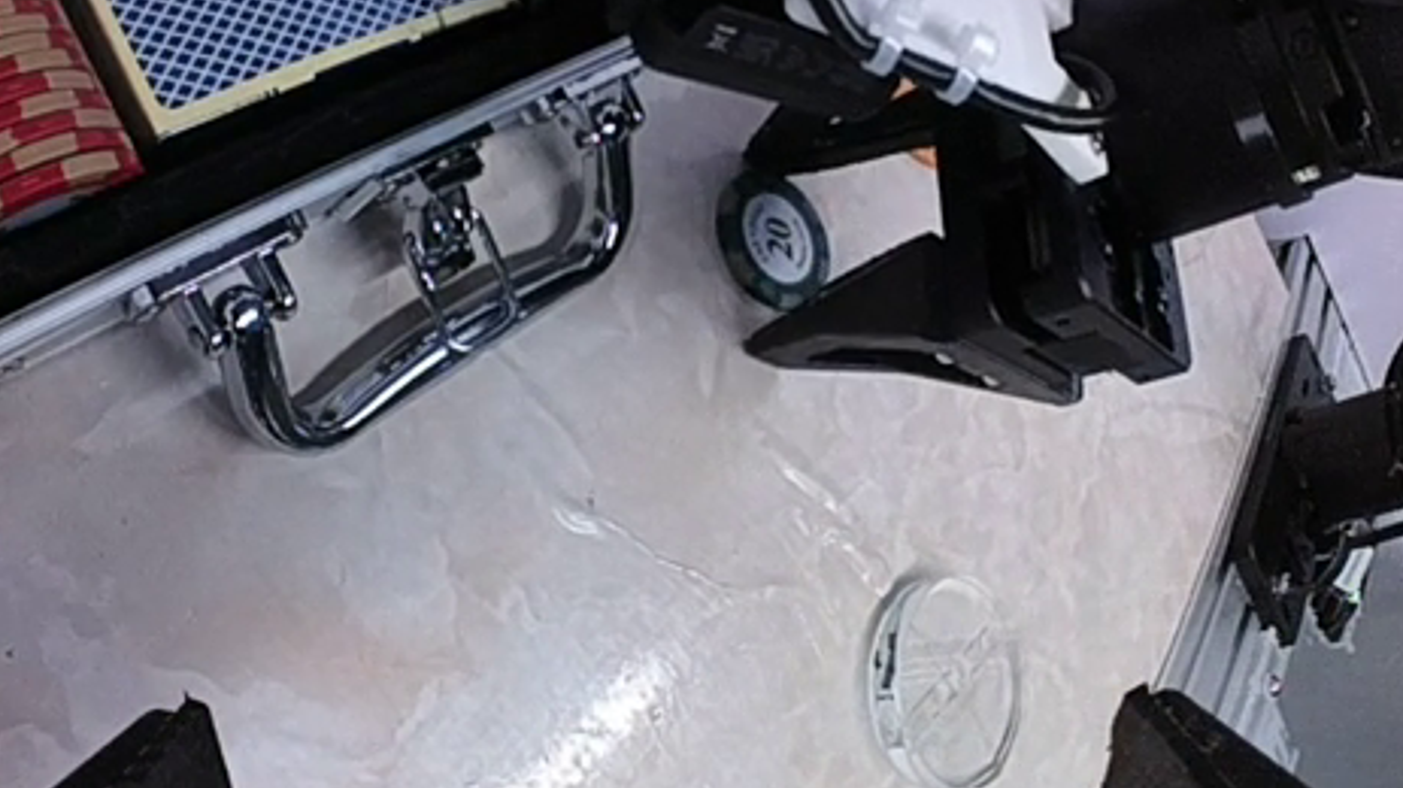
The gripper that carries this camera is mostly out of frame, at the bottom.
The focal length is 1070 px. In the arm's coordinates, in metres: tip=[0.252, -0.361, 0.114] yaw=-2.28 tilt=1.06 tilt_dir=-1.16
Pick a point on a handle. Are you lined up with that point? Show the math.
Handle: at (480, 295)
Where the gripper would land if lowered vertically: (297, 741)
Error right in the image ≈ 0.027 m
Error up in the image ≈ 0.089 m
Image right, in the arm's axes = (cos(yaw), sin(yaw)) = (cos(-2.28), sin(-2.28)) = (-0.651, -0.759)
Image up, in the arm's axes = (-sin(yaw), cos(yaw)) = (0.759, -0.651)
Move = error right × image right + error up × image up = 0.027 × (-0.651, -0.759) + 0.089 × (0.759, -0.651) = (0.050, -0.078) m
New position = tip + move = (0.252, -0.361) + (0.050, -0.078) = (0.302, -0.439) m
Length of the move = √(0.050² + (-0.078)²) = 0.093 m
Lined up (within 0.02 m)? 0.093 ≥ 0.02, so no
